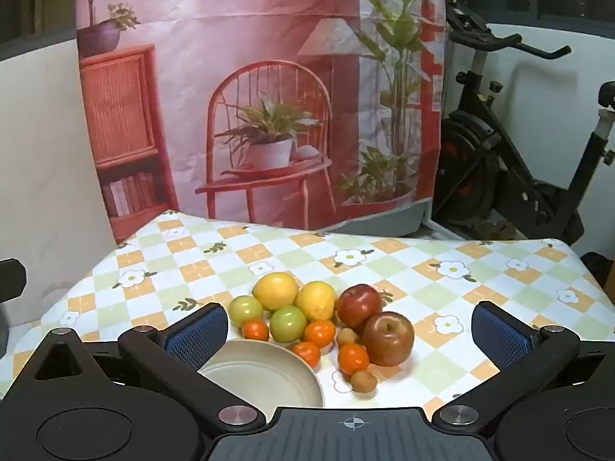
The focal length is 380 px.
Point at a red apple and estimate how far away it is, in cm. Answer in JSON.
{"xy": [387, 338], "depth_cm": 40.7}
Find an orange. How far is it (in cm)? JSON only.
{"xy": [354, 359], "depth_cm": 40.6}
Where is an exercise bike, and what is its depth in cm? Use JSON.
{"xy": [482, 175], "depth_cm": 144.6}
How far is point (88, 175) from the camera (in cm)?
105.8
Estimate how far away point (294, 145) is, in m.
1.162
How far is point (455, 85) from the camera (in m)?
1.496
